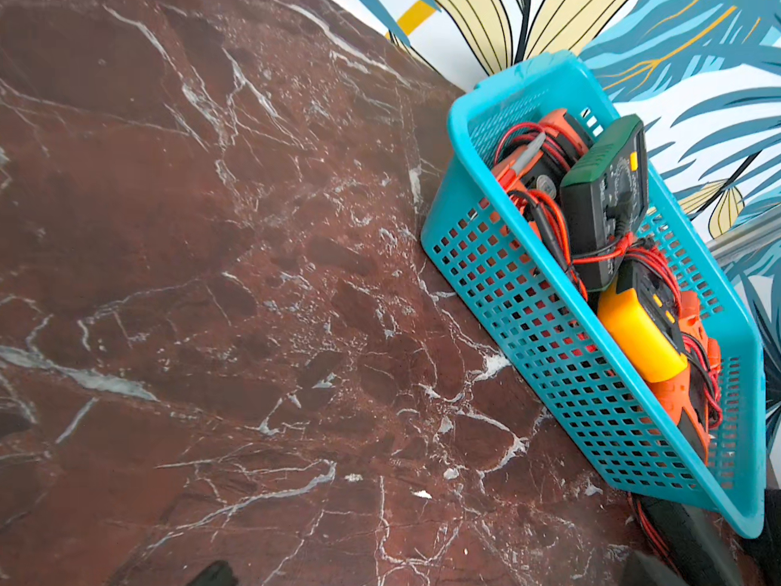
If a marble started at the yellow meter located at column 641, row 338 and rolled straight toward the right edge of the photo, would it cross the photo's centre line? no
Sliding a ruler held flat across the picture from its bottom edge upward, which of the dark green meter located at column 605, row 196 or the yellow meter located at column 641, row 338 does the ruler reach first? the yellow meter
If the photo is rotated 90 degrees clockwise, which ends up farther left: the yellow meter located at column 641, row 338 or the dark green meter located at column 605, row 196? the yellow meter
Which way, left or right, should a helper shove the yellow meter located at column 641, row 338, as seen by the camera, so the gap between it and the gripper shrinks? left
